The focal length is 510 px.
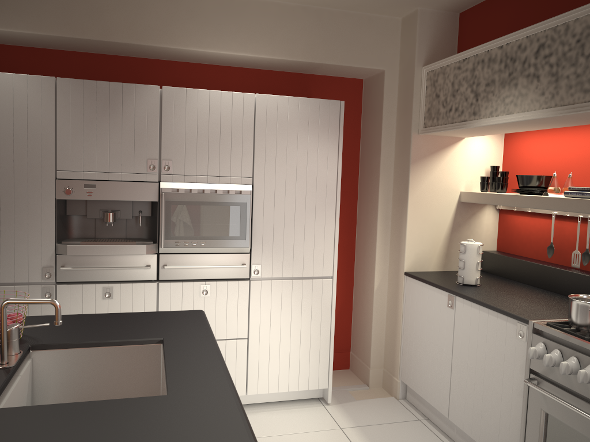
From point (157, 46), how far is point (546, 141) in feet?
9.36

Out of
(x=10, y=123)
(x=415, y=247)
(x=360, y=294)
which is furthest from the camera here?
(x=360, y=294)

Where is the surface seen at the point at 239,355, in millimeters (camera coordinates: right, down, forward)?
(-390, 979, 3620)

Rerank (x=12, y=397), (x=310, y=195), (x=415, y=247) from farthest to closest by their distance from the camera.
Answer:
(x=415, y=247) > (x=310, y=195) > (x=12, y=397)

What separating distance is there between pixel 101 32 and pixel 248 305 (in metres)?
2.13

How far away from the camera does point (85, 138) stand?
10.6 ft

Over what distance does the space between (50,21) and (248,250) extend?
6.59ft

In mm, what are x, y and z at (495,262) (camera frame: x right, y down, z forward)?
(1561, 348, 3971)

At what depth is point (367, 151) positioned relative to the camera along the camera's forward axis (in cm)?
437

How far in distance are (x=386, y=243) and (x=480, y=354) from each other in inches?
52.7

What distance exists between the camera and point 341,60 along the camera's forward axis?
3.95m

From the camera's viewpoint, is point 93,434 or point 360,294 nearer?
point 93,434

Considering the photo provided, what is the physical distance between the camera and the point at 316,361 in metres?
3.78

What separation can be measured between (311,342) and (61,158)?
212 centimetres

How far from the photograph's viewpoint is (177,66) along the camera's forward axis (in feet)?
13.2

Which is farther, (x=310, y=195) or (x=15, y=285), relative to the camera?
(x=310, y=195)

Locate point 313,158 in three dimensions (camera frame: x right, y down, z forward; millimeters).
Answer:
(129, -424, 3641)

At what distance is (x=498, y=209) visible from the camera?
4.15 metres

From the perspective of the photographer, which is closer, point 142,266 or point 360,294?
point 142,266

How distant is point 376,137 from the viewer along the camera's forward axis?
4200 mm

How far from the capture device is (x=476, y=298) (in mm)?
3121

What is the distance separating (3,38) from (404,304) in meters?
3.46

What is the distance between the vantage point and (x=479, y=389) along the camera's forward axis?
10.0 feet
